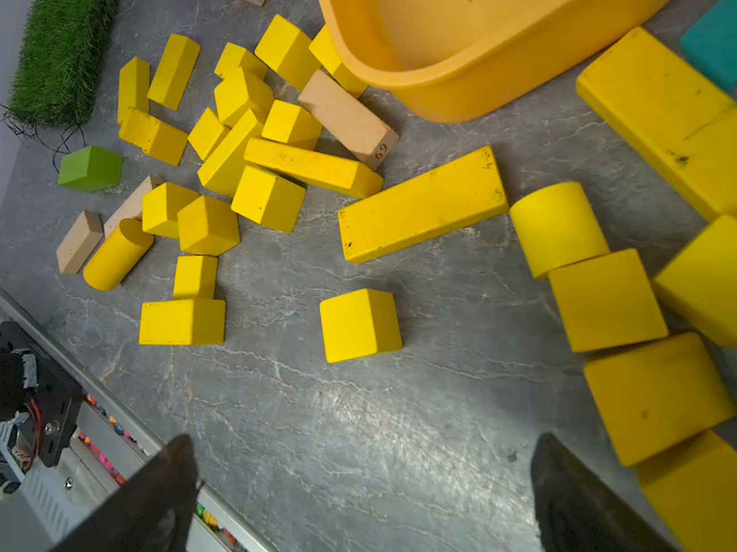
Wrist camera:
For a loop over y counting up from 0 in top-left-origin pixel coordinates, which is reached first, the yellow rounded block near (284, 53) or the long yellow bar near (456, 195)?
the yellow rounded block

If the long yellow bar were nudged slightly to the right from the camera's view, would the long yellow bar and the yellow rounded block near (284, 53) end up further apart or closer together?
further apart

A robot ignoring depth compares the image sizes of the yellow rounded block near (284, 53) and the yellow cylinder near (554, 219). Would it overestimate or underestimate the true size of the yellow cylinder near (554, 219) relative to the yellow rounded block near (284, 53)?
overestimate

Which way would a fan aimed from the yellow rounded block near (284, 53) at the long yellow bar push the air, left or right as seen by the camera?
right

